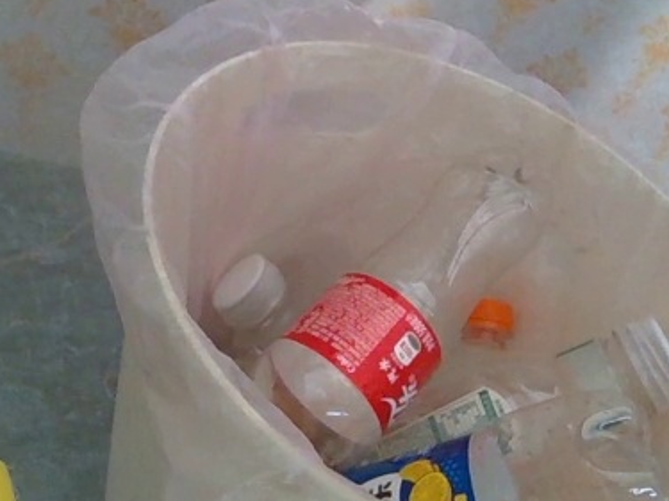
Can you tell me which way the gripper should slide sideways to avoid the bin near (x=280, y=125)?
Right
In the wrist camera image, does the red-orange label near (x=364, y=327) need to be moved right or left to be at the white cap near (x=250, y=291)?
Left
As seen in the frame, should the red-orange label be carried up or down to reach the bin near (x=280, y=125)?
Up
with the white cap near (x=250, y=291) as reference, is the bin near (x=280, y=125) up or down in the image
Up
